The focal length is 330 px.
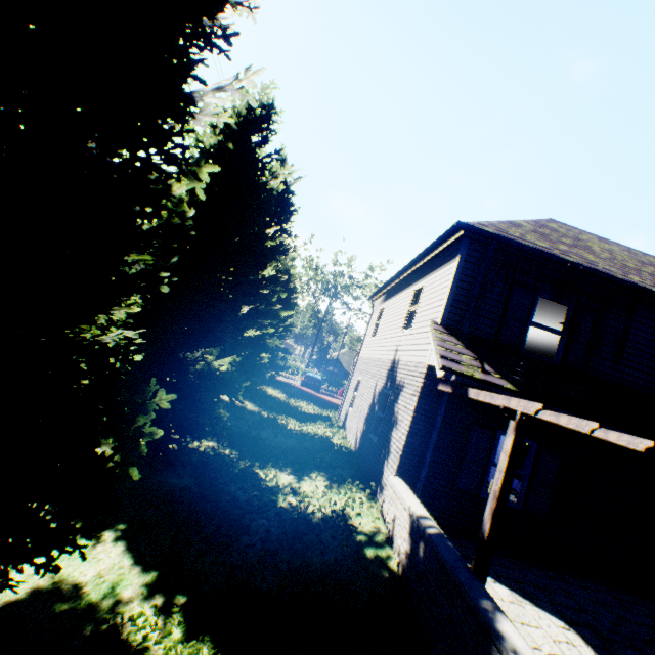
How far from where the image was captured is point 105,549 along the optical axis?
17.5 feet

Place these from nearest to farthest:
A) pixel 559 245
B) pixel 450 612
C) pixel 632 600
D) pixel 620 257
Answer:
pixel 450 612
pixel 632 600
pixel 559 245
pixel 620 257

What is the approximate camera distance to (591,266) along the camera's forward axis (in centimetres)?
806

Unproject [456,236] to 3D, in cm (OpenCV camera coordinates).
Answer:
(322, -225, 814)

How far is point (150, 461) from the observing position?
7777 mm

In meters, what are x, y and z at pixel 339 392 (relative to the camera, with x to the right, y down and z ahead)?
(1.17, 6.44, 32.44)

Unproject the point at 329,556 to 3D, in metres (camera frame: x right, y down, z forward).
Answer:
(0.03, 4.16, 5.95)

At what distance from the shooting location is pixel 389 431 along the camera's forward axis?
8.80 metres

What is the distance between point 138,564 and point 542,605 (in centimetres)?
683

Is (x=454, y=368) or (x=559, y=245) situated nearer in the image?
(x=454, y=368)

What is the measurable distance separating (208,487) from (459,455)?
19.5 ft

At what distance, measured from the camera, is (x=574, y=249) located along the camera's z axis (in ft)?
31.0

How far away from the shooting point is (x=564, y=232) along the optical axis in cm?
1168

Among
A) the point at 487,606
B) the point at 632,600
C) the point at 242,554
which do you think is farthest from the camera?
the point at 632,600

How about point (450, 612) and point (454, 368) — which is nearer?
point (450, 612)

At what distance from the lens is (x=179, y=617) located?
4.37 m

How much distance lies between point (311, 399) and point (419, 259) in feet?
44.1

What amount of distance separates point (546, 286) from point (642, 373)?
10.6ft

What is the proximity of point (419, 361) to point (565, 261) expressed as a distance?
13.5 feet

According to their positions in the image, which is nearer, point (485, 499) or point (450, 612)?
point (450, 612)

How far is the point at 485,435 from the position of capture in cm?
768

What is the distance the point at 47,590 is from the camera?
174 inches

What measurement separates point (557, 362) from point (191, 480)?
941 centimetres
